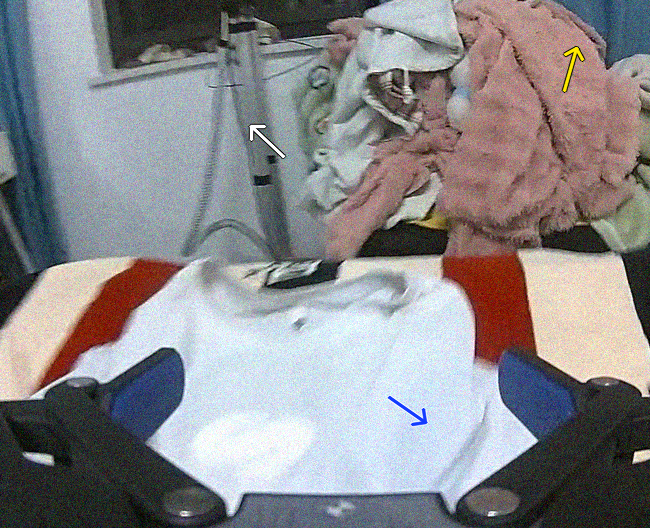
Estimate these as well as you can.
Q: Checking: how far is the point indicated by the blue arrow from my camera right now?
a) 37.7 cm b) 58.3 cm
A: a
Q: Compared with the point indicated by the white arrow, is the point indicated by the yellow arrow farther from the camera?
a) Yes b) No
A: b
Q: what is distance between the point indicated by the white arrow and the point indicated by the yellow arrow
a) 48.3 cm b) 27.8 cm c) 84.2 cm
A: c
